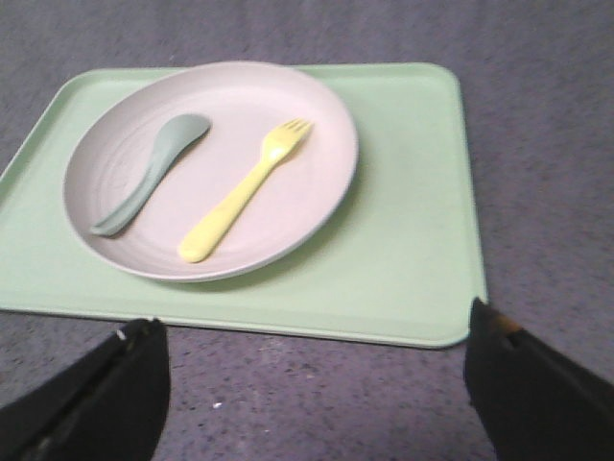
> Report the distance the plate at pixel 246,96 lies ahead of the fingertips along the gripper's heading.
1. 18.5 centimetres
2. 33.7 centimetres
2
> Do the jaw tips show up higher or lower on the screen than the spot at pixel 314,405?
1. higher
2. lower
1
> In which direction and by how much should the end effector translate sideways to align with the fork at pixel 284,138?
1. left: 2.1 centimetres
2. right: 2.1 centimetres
1
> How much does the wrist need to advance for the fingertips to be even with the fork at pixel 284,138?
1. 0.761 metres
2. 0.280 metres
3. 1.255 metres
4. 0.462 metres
2
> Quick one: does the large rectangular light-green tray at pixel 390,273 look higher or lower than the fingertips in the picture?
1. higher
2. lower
1
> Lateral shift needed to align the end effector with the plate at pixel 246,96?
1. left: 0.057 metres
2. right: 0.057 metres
1
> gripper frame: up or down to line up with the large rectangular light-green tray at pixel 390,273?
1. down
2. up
1
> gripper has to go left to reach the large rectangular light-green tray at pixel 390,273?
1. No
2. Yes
1
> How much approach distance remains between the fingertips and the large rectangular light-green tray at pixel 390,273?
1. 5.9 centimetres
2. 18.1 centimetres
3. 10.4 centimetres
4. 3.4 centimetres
2
